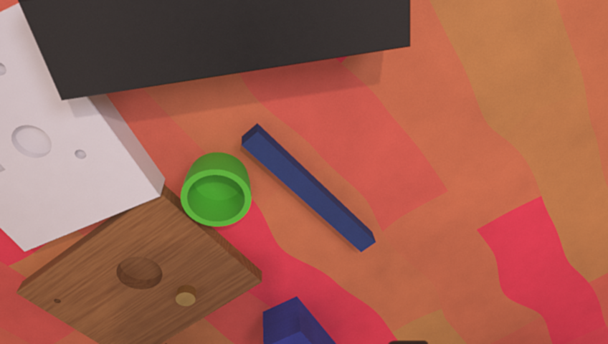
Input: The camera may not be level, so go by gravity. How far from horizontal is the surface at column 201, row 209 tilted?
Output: 87°.
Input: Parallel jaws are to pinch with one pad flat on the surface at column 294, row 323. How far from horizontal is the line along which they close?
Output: 0°.
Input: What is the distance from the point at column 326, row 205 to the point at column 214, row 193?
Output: 7 centimetres.
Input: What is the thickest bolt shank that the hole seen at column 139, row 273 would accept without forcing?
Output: 3 centimetres.
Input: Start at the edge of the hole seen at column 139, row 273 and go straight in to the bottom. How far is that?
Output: 1 centimetre.
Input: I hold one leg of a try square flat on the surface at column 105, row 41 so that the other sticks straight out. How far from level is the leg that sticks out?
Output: 90°.
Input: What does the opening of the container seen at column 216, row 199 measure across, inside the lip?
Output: 3 centimetres.
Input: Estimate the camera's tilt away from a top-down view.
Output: 32°.
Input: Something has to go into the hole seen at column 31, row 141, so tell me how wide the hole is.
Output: 2 centimetres.
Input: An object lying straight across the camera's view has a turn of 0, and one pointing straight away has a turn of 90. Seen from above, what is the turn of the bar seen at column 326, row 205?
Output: 49°.
